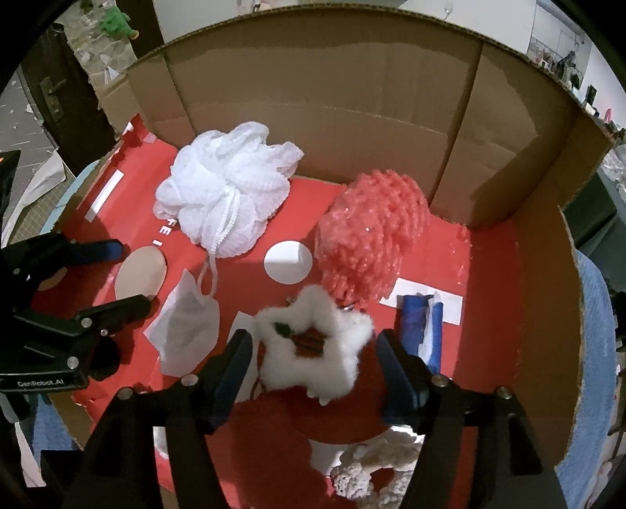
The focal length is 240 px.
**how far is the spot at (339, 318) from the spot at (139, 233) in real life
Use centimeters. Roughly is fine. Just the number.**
19

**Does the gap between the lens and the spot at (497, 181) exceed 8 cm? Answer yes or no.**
yes

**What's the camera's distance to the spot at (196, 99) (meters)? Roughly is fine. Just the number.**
0.14

